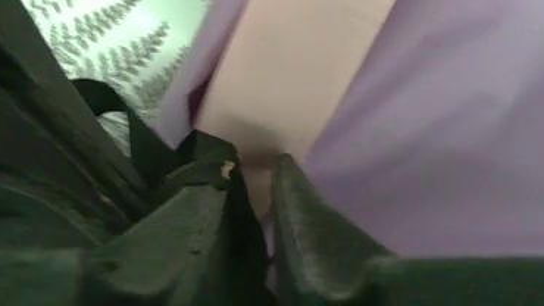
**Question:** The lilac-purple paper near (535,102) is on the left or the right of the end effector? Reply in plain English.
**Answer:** For alignment with the lilac-purple paper near (535,102), the direction of travel is right.

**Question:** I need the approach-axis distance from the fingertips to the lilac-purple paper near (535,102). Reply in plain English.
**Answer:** Looking down the gripper's axis, the fingertips are behind the lilac-purple paper near (535,102) by 14mm.

